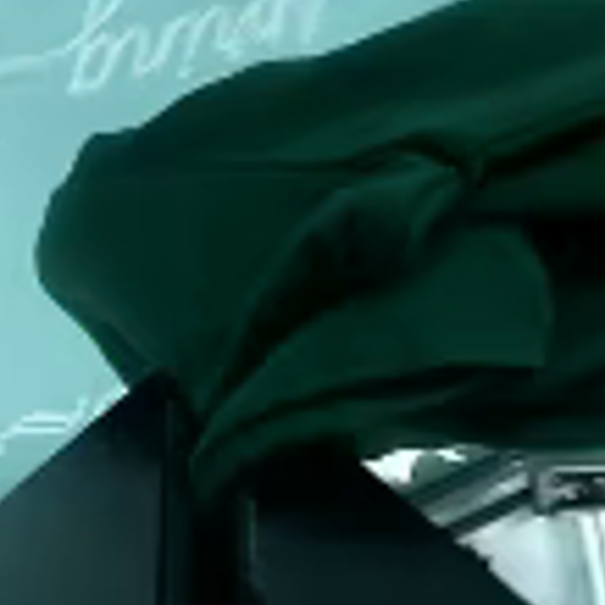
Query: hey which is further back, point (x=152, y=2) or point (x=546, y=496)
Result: point (x=546, y=496)
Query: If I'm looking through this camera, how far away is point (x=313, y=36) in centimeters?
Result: 42
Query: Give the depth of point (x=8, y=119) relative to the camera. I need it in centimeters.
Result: 38
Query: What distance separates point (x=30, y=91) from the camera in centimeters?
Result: 39
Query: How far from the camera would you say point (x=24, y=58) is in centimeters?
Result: 38
